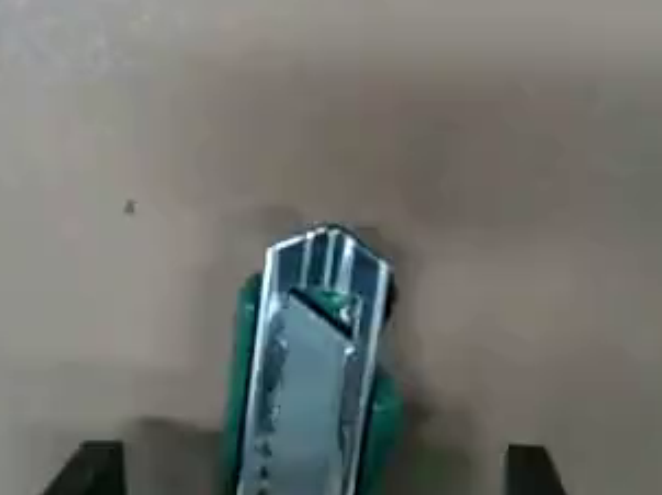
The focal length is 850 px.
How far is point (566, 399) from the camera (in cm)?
16.2
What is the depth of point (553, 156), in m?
0.15
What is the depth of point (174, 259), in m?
0.16
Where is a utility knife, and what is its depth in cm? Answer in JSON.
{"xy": [299, 469], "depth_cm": 14.6}
